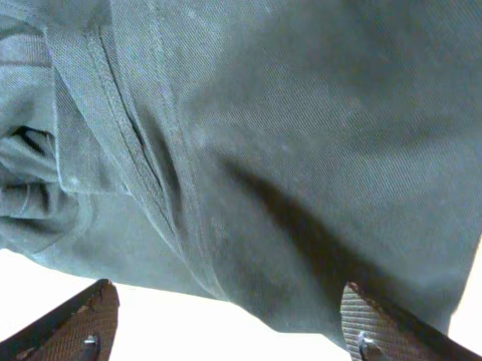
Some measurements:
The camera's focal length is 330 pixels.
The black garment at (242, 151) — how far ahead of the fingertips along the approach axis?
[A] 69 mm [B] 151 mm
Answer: [A]
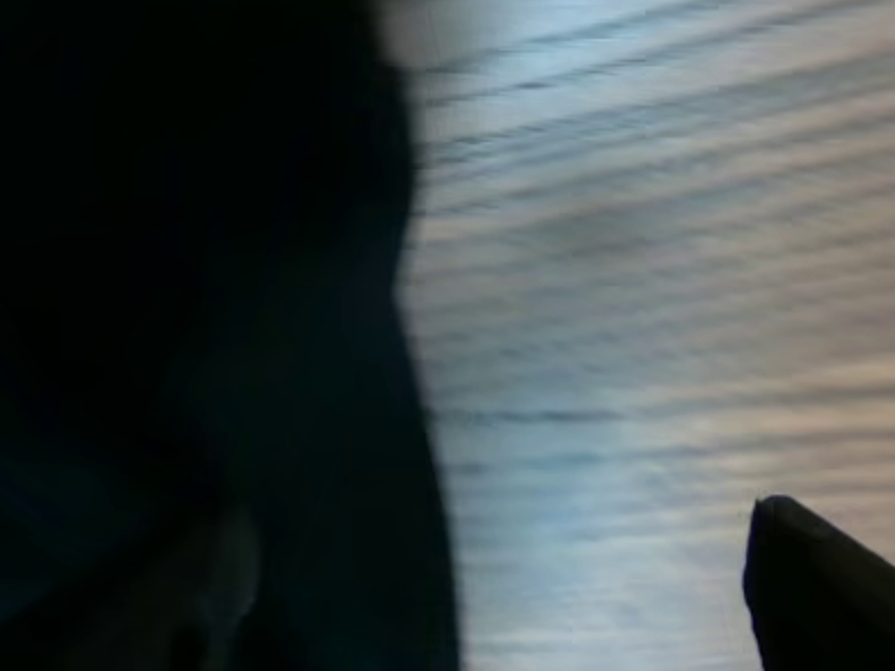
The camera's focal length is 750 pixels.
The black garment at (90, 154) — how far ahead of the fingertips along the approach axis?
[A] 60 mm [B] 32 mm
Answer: [B]
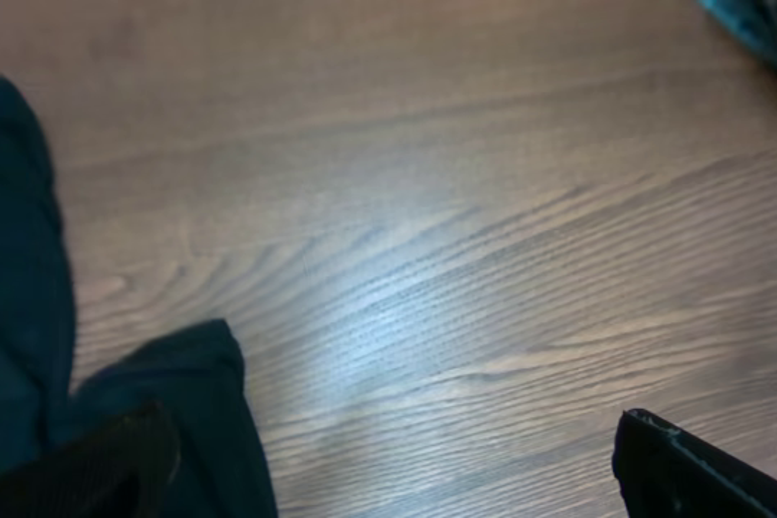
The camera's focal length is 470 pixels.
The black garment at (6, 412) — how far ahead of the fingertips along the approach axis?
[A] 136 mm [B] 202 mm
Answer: [A]
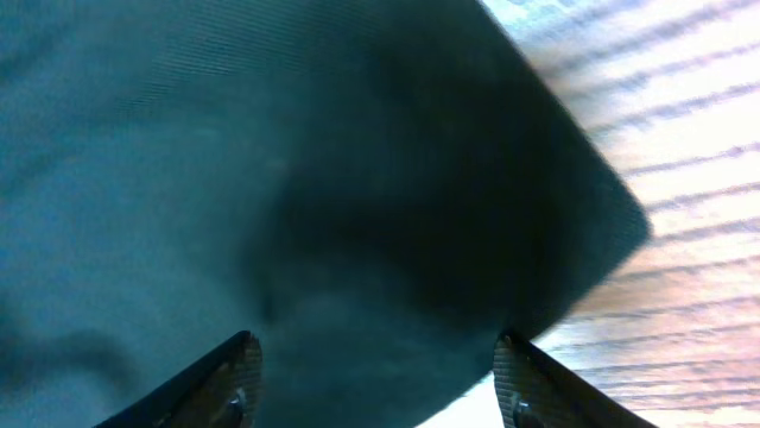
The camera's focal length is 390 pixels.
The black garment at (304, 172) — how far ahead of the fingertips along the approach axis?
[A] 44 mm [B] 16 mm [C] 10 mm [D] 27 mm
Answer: [D]
